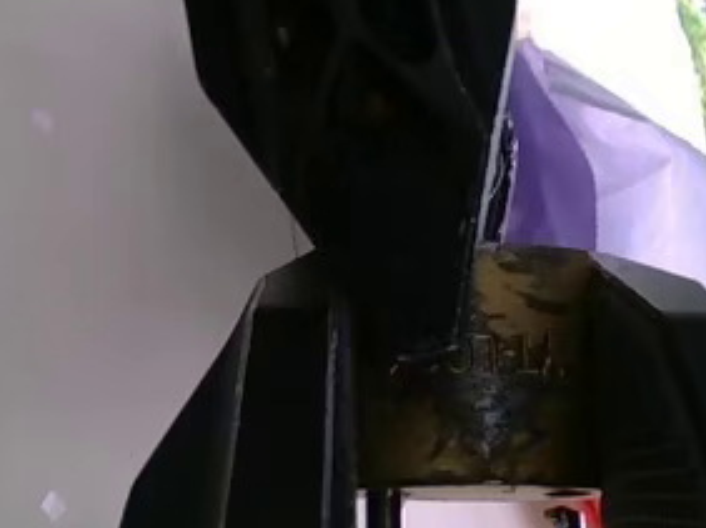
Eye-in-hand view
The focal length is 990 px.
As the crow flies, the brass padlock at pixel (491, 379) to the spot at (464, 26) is 3 cm.
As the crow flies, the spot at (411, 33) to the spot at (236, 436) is 4 cm.
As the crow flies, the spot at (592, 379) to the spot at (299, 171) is 3 cm.
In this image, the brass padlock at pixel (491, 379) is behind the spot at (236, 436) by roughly 2 cm.
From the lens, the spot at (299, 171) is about 9 cm away.
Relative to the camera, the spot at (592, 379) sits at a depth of 9 cm.
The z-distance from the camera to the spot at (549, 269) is 9 cm.
